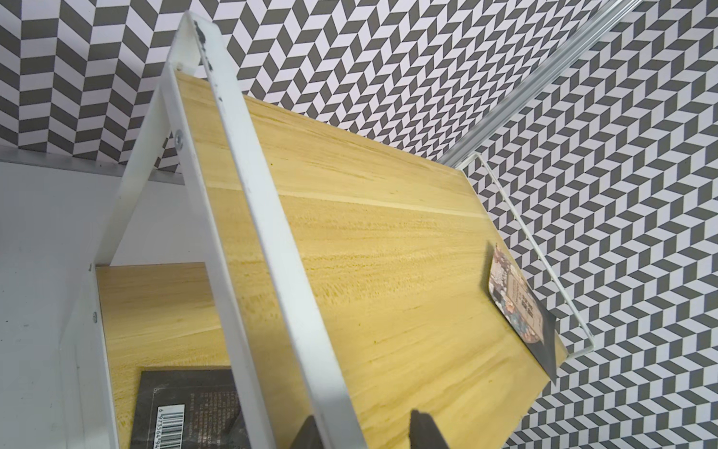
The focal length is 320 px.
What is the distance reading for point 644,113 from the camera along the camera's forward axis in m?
0.622

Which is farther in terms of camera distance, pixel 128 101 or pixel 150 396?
pixel 128 101

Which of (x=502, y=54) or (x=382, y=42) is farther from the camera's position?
(x=502, y=54)

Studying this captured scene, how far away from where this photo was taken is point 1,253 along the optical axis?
12.56 inches

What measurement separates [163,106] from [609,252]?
777mm

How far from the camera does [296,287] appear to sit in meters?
0.096

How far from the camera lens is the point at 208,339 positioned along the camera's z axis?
9.93 inches

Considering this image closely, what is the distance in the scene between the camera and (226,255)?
0.102m

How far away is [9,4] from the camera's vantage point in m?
0.281

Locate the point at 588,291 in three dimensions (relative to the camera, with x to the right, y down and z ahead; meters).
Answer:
(0.468, 0.128, 0.671)

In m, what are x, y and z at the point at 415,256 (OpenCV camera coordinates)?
(0.035, 0.019, 0.201)

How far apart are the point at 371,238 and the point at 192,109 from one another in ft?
0.338

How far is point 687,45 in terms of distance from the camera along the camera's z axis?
23.16 inches

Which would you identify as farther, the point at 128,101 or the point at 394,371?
the point at 128,101

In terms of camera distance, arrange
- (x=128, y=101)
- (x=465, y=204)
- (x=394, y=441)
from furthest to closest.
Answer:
(x=128, y=101), (x=465, y=204), (x=394, y=441)

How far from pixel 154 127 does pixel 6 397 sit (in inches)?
12.47

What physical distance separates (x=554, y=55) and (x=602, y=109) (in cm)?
14.4

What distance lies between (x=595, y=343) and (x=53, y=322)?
86.0 cm

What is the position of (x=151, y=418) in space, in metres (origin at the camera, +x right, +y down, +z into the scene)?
(-0.137, 0.120, 0.203)

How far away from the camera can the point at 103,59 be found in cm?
34.6

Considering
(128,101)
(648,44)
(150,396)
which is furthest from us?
(648,44)

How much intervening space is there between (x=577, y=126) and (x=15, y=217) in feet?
3.013

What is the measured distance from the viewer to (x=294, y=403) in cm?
9.2
